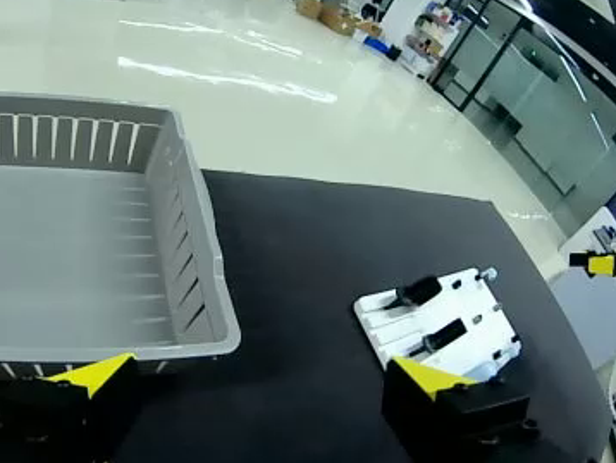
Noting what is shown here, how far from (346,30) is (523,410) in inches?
251.18

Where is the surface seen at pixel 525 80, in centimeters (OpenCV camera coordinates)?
(341.8, -229.2, 451.2)

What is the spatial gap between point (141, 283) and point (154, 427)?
0.399ft

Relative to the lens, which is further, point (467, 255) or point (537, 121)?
point (537, 121)

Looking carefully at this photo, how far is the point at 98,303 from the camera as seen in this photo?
0.794 feet

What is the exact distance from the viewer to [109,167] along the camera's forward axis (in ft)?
1.087

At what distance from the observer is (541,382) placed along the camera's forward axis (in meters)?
0.456

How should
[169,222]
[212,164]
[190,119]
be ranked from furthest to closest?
1. [190,119]
2. [212,164]
3. [169,222]

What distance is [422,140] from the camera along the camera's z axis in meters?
3.393

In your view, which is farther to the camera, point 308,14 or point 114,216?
point 308,14

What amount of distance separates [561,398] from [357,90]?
11.459 ft

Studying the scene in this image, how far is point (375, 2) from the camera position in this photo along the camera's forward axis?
5827 mm

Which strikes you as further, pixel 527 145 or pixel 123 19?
pixel 527 145

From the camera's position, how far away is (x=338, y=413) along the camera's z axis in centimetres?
27.6

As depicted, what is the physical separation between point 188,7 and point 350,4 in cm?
374.2

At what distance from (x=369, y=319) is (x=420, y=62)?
21.225 feet

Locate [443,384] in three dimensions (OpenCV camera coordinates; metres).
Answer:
(0.038, 0.042, 0.089)

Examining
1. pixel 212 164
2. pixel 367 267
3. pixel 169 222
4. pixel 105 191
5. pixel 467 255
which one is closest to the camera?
pixel 169 222

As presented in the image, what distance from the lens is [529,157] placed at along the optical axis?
14.867ft

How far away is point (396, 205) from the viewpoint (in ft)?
1.875

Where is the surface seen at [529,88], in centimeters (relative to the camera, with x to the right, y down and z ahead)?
(343.6, -214.1, 448.7)

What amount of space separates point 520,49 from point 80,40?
5.837 metres

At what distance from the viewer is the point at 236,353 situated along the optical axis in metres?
0.272
